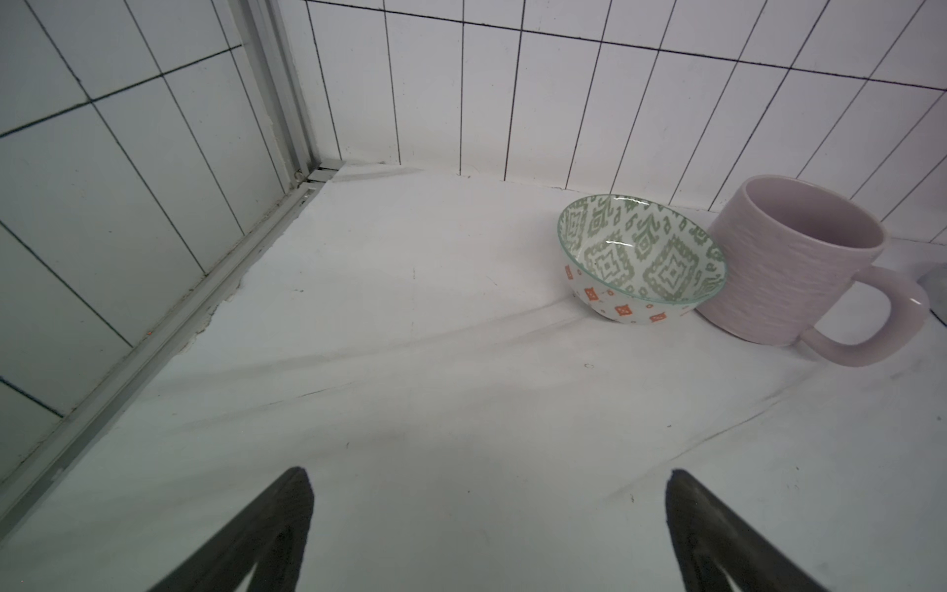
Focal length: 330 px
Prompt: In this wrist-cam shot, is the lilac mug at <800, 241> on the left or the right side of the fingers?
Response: Hmm, right.

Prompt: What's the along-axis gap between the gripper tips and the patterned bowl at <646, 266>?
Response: The patterned bowl at <646, 266>: 181 millimetres.

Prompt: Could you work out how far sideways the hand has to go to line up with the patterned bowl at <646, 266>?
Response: 122 millimetres to the right.

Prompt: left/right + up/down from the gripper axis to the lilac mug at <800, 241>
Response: Go 184 millimetres to the right and 27 millimetres up.

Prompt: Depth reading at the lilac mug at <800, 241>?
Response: It's 198 millimetres away.

